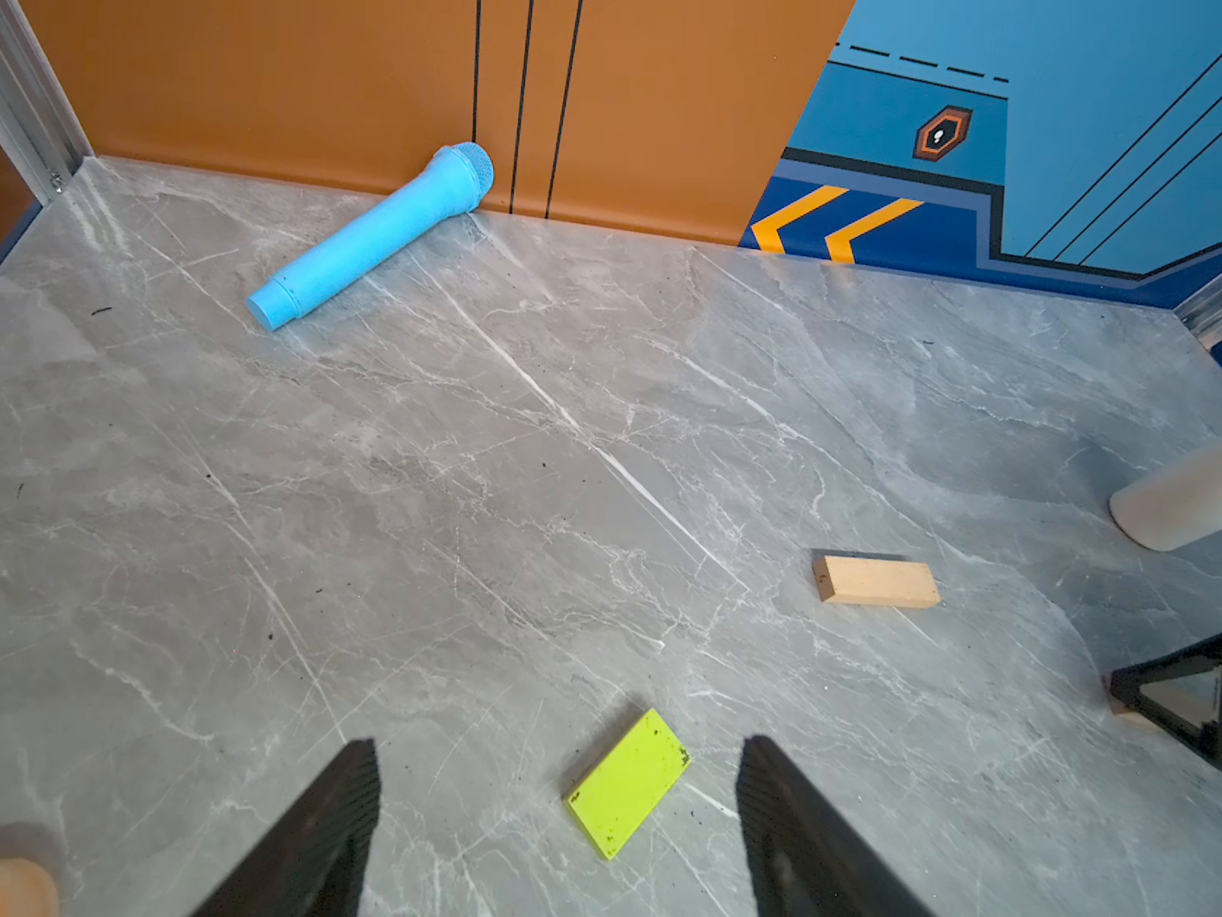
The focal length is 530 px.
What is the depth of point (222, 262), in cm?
39.6
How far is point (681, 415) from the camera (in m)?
0.399
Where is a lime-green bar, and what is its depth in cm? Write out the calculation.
Location: (630, 785)
Endpoints: (585, 832), (673, 732)
Apparent size = sqrt((673 - 585)**2 + (832 - 732)**2) = 133 px
Physical size ~ 6.0 cm
Depth = focal length * physical size / apparent size = 530 * 6.0 / 133 = 23.9 cm
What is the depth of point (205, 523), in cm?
29.8
